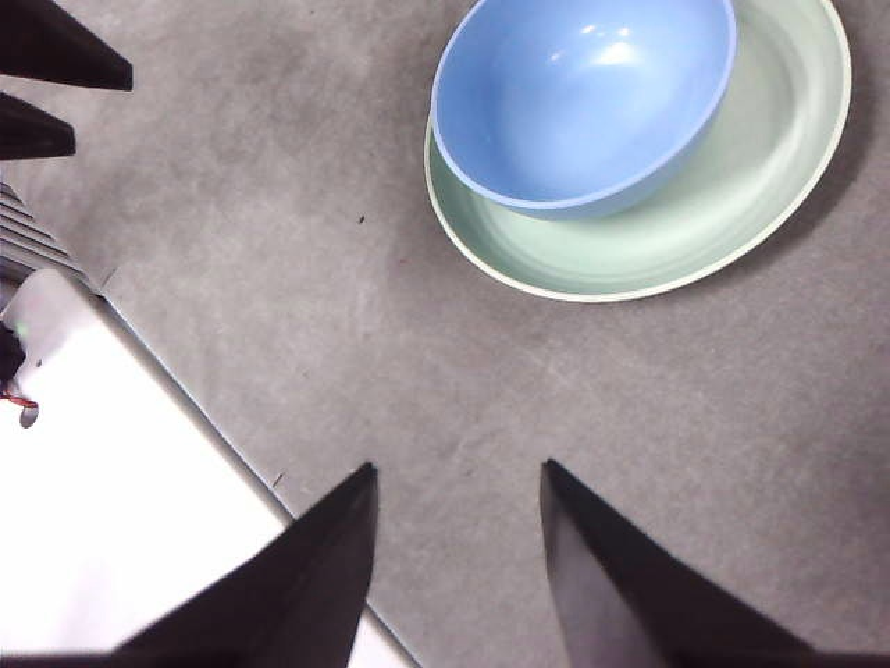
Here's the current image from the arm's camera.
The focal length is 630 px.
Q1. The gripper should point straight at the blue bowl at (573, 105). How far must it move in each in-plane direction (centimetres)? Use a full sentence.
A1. For a straight-on approach to the blue bowl, shift the end effector 6.2 centimeters right and 6.4 centimeters up.

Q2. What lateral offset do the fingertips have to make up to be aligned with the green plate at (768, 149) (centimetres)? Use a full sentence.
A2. The left-right offset of the green plate with respect to the end effector is 14.2 centimeters right.

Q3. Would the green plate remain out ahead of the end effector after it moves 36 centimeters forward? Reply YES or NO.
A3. NO

